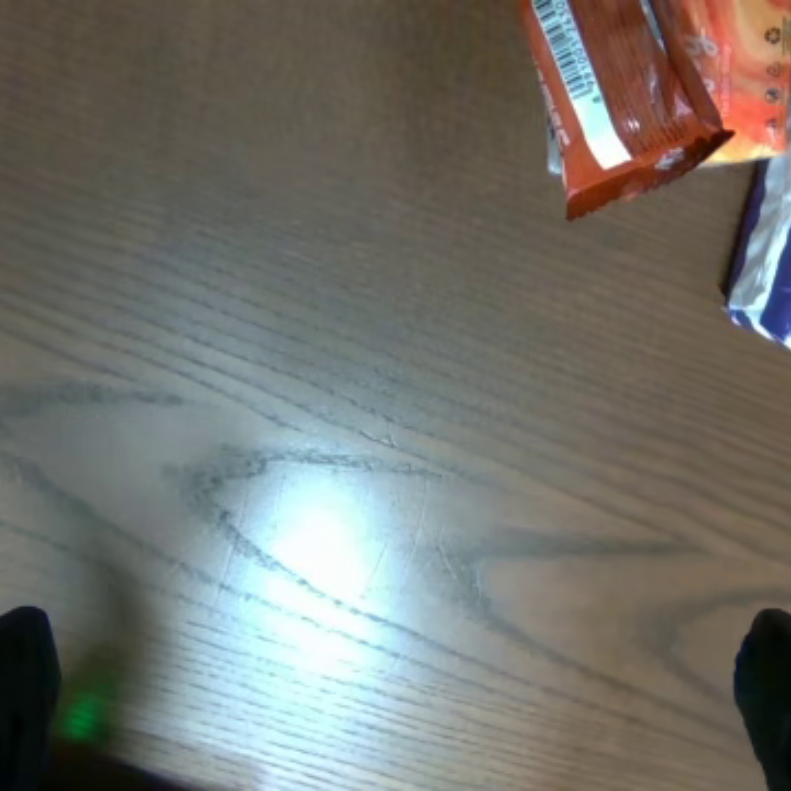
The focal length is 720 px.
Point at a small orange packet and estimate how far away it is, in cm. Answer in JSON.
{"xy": [636, 117], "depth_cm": 20.2}
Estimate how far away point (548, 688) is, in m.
0.322
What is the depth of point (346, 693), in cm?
32.1
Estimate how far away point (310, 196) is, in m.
0.255
